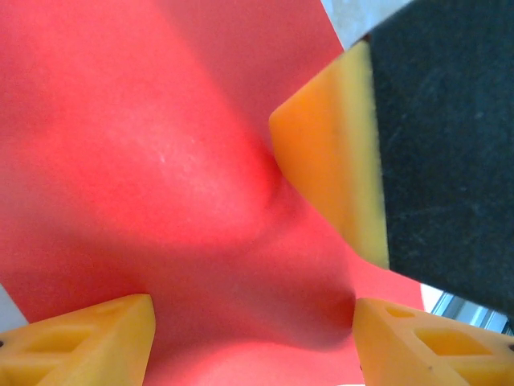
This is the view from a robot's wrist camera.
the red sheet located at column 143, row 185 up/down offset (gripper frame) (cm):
up: 3.5
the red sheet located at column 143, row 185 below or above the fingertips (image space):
above
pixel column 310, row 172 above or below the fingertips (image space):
above
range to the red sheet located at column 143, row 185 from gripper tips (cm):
4.9
